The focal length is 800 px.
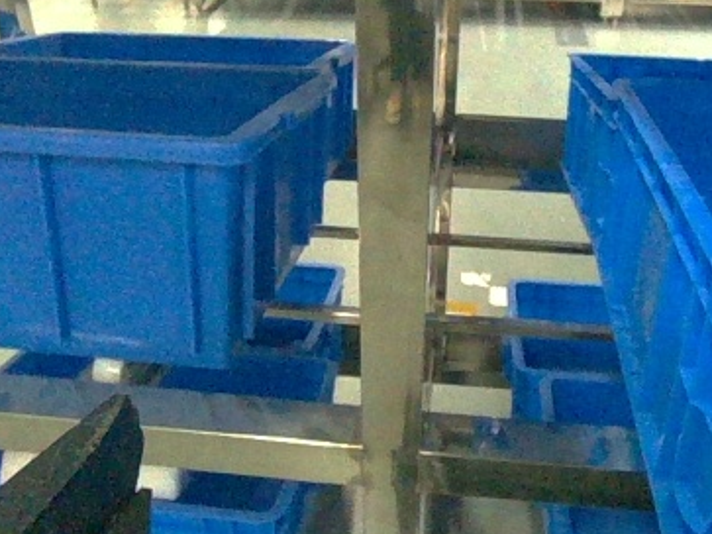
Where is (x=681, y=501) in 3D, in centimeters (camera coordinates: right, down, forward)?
(16.5, 11.9, 39.7)

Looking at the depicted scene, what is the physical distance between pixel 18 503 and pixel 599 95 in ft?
2.65

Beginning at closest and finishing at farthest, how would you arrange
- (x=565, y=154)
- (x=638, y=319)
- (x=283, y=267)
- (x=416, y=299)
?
(x=416, y=299)
(x=638, y=319)
(x=283, y=267)
(x=565, y=154)

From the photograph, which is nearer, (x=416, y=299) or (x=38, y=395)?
(x=416, y=299)

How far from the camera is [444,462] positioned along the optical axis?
1.668ft

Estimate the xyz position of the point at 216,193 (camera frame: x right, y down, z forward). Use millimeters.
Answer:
(-89, -48, 516)

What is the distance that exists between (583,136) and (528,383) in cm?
33.3

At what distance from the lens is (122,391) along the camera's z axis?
22.17 inches

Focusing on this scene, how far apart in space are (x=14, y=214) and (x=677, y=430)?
1.427ft

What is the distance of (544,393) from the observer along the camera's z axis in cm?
96.9

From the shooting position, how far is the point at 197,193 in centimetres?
51.7

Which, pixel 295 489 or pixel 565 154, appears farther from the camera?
pixel 565 154

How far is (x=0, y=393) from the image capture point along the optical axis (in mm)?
563

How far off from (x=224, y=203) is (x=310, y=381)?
0.56m

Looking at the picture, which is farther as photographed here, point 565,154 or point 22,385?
point 565,154

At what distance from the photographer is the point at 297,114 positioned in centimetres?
60.7

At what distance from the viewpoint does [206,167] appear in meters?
0.51

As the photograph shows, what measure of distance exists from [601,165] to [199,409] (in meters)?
0.44

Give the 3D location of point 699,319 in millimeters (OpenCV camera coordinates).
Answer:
(170, 26, 384)

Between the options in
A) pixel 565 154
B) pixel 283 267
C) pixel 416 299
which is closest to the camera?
pixel 416 299

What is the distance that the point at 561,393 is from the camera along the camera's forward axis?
1.00 metres

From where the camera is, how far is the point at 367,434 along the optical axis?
19.84 inches

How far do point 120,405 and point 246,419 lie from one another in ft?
1.46
